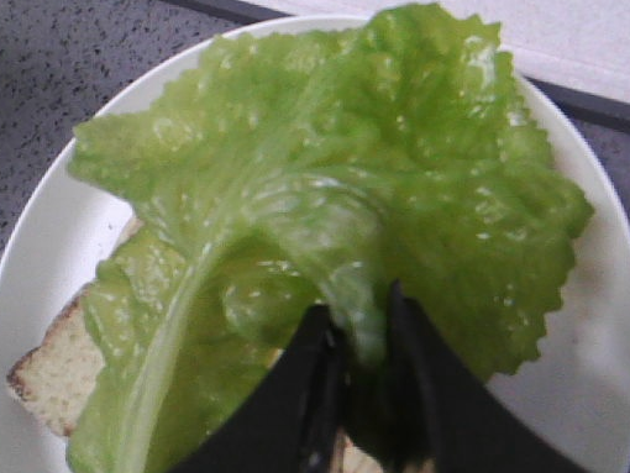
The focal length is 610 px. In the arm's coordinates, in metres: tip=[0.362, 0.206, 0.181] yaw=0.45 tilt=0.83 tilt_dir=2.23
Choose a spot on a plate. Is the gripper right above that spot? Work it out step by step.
Plate: pixel (581, 395)
Where the gripper would land: (368, 350)
Offset right in the image ~ 0.043 m
Offset up in the image ~ -0.004 m
Image right, in the arm's axes = (cos(yaw), sin(yaw)) = (cos(0.45), sin(0.45)) = (0.900, 0.435)
Image up, in the arm's axes = (-sin(yaw), cos(yaw)) = (-0.435, 0.900)
Move = offset right * image right + offset up * image up = 0.043 * (0.900, 0.435) + (-0.004) * (-0.435, 0.900) = (0.040, 0.015) m
Target = tip + move = (0.362, 0.206) + (0.040, 0.015) = (0.402, 0.221) m
Length of the move = sqrt(0.040**2 + 0.015**2) = 0.043 m
Lined up (within 0.02 m)? 0.043 >= 0.02, so no
